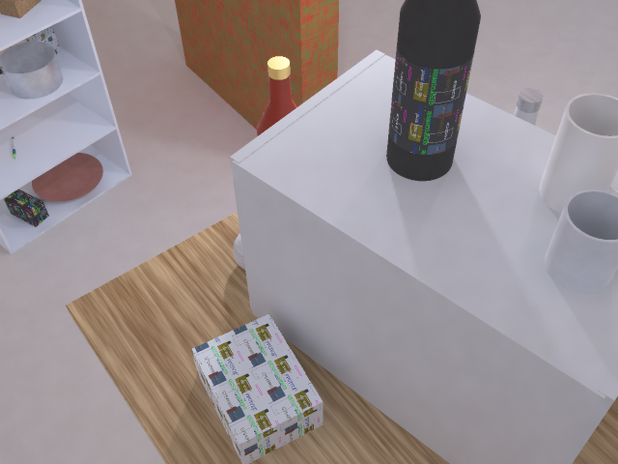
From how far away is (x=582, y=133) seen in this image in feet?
2.16

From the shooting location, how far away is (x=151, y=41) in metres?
3.13

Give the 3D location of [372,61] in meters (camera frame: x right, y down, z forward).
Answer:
(0.084, -0.227, 0.920)

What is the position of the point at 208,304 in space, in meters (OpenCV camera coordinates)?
(-0.152, 0.110, 1.044)

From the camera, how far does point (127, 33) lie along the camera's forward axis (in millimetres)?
3175

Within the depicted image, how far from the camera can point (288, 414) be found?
2.804 ft

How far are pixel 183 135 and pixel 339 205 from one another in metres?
2.05

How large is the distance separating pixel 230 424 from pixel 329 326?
172mm

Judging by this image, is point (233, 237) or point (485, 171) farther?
point (233, 237)

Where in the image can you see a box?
[258, 389]

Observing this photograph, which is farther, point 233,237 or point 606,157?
point 233,237

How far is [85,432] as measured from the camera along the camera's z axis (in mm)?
1905

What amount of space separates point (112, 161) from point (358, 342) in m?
1.96

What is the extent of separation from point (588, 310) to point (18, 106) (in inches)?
74.86

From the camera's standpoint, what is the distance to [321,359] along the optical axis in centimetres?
96.0

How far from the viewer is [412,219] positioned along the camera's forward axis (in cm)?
73.5

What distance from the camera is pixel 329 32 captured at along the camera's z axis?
2.18m
